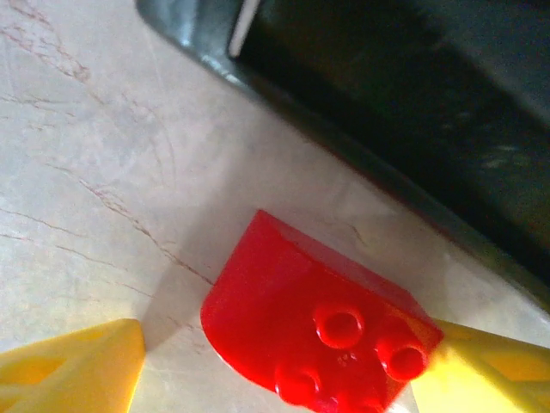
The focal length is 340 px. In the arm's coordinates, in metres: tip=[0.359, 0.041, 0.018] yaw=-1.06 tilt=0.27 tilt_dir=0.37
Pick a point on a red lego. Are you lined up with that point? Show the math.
Red lego: pixel (314, 327)
Spot straight below the gripper: (272, 335)
Error right in the image ≈ 0.008 m
Error up in the image ≈ 0.014 m
Image right, in the arm's axes = (cos(yaw), sin(yaw)) = (cos(-1.06), sin(-1.06)) = (0.489, -0.872)
Image up, in the arm's axes = (-sin(yaw), cos(yaw)) = (0.872, 0.489)
Move = error right × image right + error up × image up = 0.008 × (0.489, -0.872) + 0.014 × (0.872, 0.489) = (0.016, 0.000) m
New position = tip + move = (0.359, 0.041) + (0.016, 0.000) = (0.375, 0.041) m
Distance to move = √(0.016² + 0.000²) = 0.016 m
Lined up (within 0.02 m)? 0.016 < 0.02, so yes
